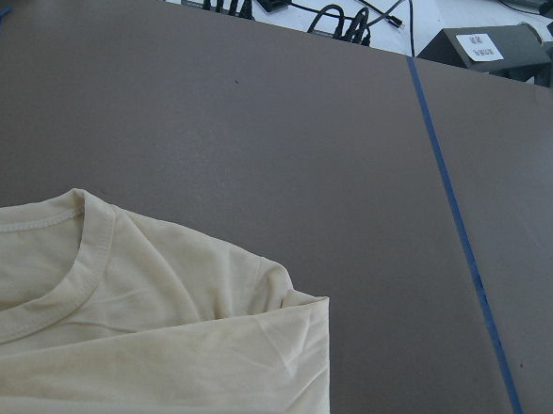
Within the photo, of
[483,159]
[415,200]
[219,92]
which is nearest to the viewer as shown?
[219,92]

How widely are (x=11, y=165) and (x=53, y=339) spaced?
0.12 metres

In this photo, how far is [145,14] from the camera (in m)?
0.38

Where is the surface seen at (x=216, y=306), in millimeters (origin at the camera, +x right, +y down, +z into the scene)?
(-40, 66, 288)

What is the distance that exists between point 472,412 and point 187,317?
0.24 m

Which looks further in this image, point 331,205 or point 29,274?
point 331,205

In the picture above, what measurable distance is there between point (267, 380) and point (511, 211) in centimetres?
33.7

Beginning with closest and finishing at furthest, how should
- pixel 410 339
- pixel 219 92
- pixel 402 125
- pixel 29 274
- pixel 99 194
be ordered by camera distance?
pixel 29 274 → pixel 99 194 → pixel 410 339 → pixel 219 92 → pixel 402 125

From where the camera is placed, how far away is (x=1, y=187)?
0.902ft

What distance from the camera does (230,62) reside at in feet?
1.30

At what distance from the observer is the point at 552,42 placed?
80.7 centimetres

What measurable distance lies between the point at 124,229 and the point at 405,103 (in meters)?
0.33

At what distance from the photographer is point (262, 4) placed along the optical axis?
0.60 m

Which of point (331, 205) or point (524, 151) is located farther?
point (524, 151)

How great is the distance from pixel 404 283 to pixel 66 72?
0.31 meters

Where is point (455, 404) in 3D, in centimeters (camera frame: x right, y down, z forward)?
(13.9, 15.3, 33.6)

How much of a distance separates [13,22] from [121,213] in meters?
0.17

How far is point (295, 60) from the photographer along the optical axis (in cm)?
43.2

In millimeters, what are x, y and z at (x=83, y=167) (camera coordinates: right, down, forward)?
(-132, -27, 302)

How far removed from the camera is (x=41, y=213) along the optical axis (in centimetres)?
27.5

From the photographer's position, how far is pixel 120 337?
256mm

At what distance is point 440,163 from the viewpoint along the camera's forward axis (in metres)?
0.45

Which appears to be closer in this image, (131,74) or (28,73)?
(28,73)
